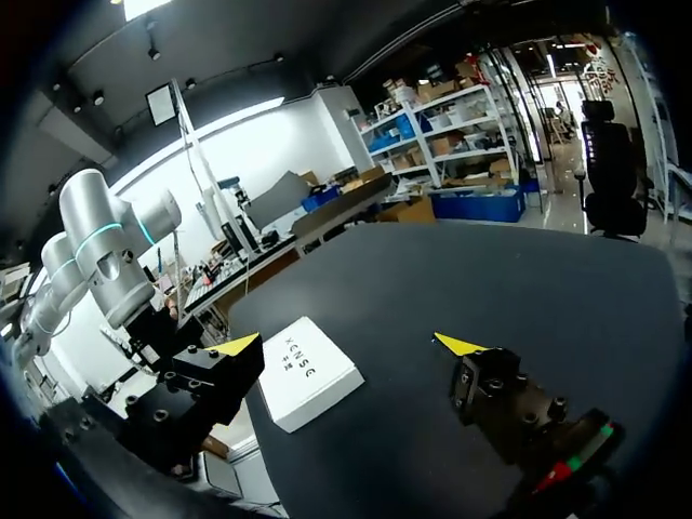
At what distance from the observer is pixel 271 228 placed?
2831mm

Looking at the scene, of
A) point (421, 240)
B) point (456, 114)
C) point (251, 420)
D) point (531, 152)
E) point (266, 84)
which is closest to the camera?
point (251, 420)

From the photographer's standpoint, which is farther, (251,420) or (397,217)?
(397,217)

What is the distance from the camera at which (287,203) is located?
311.1cm

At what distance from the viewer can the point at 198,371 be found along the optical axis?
6.2 centimetres

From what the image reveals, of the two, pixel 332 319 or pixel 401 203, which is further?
pixel 401 203

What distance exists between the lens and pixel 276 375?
0.314m

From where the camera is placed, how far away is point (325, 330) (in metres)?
0.445

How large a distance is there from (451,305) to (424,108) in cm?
294.7

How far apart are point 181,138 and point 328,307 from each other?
3.352 m

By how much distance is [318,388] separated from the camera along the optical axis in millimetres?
268

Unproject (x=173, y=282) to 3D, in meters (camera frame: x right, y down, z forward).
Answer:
(-2.457, 0.318, 2.498)

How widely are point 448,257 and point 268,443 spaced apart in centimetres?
50.6

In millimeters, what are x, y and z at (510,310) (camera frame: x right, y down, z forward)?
(248, 78, 278)

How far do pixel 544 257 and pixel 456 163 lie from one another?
3.157m

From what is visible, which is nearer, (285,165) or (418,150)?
(418,150)

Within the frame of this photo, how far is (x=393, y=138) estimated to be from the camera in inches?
120.91

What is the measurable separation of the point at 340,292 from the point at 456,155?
2605mm

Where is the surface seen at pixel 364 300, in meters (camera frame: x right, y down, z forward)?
(0.035, 0.087, 0.489)

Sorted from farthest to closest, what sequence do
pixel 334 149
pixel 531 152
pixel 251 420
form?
pixel 334 149
pixel 531 152
pixel 251 420

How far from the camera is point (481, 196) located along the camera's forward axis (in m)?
2.005

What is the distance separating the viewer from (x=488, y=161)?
7.981ft

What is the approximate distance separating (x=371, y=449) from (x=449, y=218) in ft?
8.923
